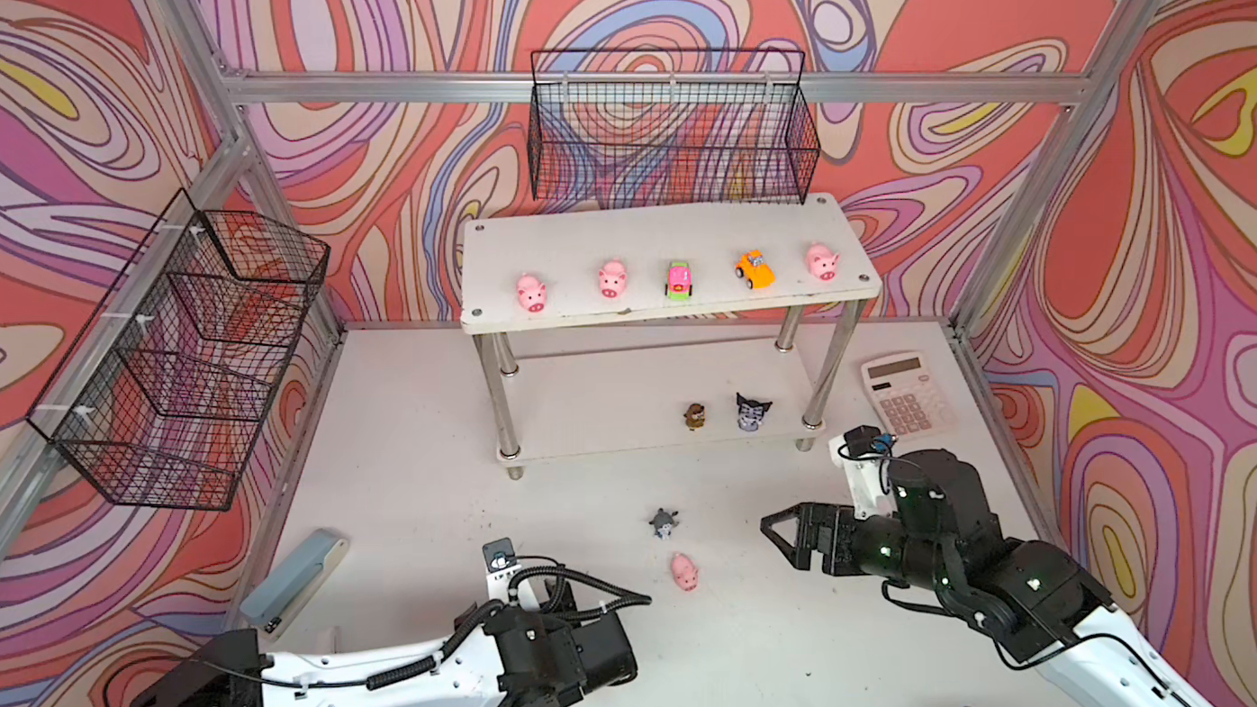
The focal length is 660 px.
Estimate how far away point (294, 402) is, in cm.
114.6
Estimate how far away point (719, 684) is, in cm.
83.2
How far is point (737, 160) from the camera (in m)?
1.038
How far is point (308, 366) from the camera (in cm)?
119.7
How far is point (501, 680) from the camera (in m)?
0.531
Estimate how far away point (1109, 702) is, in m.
0.460
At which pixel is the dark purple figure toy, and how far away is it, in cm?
(751, 412), 95.9 cm
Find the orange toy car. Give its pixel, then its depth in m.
(750, 268), 0.777 m
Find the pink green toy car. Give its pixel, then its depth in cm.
(678, 286), 74.9 cm
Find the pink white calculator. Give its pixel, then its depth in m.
(905, 394), 1.104 m
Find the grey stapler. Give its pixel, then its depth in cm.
(290, 588), 85.6 cm
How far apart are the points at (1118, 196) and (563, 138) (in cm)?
76.5
